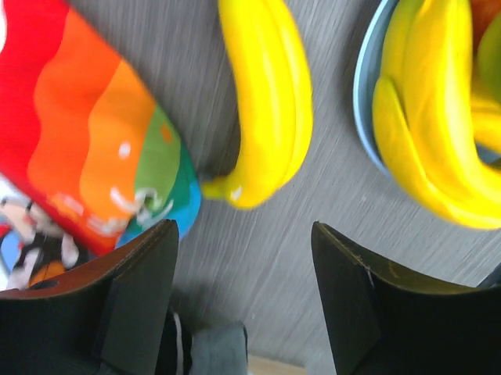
Along the direction of approach, how far does the rainbow-striped cloth at pixel <87, 141> lie ahead of the tips, in cm? Leave out the unit.
7.1
With respect to the gripper, is the rainbow-striped cloth at pixel <87, 141> located on the left or on the right?
left
